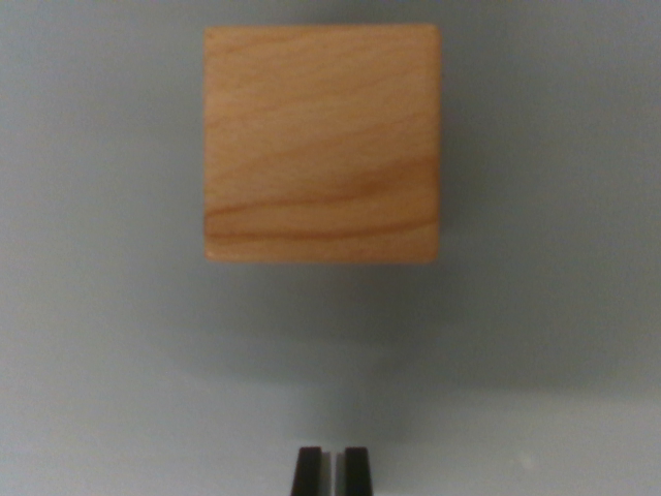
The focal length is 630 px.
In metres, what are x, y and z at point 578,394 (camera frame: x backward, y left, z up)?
(-0.158, -0.061, -0.035)

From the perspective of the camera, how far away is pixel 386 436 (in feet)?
0.526

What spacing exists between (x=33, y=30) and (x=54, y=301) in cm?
6.8

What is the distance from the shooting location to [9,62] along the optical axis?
16.0 cm

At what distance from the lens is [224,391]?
0.161m

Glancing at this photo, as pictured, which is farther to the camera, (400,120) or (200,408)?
(200,408)

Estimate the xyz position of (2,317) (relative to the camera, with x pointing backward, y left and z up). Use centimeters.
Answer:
(-16.3, 8.5, -1.6)

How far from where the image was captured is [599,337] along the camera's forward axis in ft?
0.517

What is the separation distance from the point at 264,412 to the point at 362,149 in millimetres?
79

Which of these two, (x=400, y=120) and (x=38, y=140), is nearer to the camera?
(x=400, y=120)

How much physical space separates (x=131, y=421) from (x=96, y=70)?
3.50 inches

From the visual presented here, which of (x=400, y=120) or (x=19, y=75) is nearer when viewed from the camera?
(x=400, y=120)

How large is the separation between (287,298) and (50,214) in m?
0.064

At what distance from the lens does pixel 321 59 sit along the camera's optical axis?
11.5cm

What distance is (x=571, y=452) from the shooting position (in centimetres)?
15.9

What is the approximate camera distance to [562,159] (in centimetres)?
15.6

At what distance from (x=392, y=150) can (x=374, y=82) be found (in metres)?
0.013

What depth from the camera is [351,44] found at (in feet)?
0.377

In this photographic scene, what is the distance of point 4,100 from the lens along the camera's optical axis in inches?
6.33

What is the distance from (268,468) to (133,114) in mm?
96

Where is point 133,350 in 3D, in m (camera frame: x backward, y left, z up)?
(-0.162, 0.051, -0.025)
